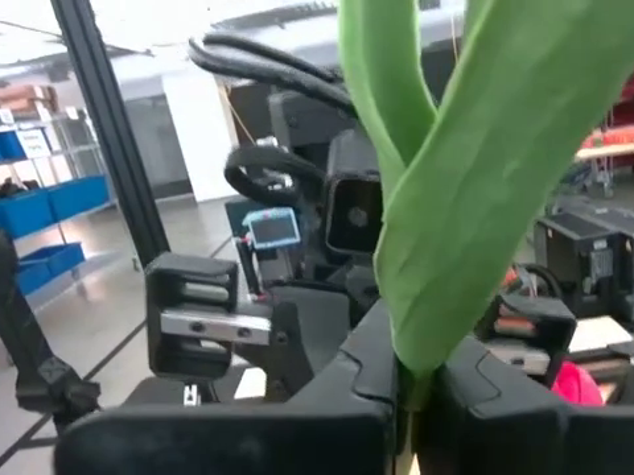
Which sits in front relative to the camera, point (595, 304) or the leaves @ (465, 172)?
The leaves @ (465, 172)
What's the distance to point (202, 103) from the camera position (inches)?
200.0 inches
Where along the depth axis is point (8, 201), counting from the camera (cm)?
340.3 centimeters
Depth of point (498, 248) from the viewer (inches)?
2.3 inches
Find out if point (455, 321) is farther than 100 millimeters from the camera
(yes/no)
No
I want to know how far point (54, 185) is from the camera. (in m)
3.846 meters
